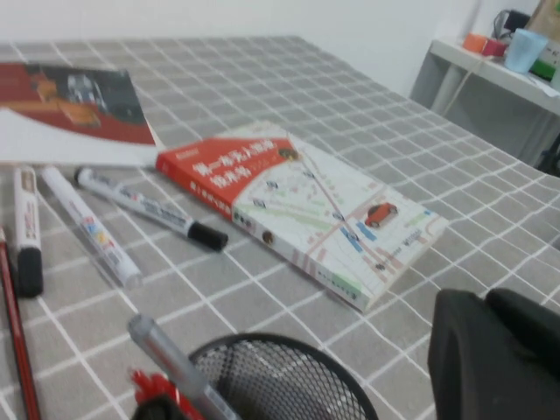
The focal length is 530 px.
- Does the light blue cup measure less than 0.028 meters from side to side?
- no
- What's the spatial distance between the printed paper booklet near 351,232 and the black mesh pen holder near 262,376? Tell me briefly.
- Best guess: 0.199 meters.
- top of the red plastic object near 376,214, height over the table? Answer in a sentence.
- Its top is 0.016 meters up.
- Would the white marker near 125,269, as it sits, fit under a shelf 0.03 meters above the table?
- yes
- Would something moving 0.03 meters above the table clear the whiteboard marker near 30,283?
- yes
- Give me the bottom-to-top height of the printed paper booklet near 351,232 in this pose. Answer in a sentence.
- I'd say 0.016 meters.
